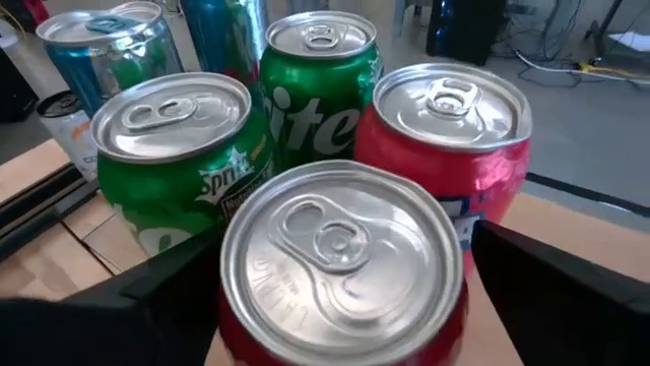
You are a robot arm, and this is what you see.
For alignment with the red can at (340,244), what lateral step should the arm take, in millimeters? 7 mm left.
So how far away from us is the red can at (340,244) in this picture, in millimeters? 75 mm.
